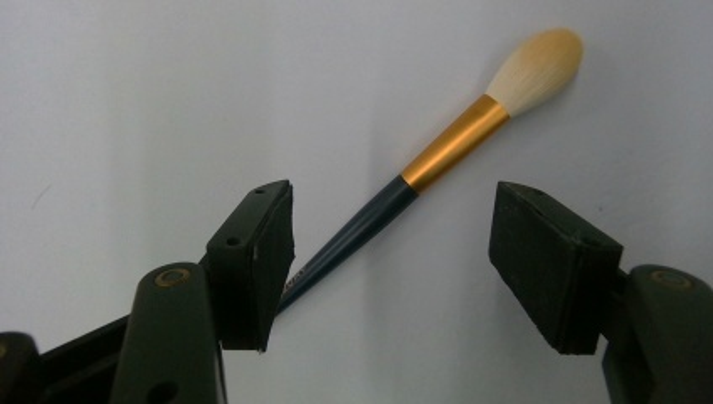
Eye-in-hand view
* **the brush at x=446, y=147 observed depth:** 5.7 inches
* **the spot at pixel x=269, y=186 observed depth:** 4.1 inches
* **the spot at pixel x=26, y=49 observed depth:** 7.6 inches
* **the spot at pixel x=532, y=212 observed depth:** 3.4 inches
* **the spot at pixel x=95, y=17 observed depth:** 7.1 inches
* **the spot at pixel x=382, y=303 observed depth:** 6.6 inches
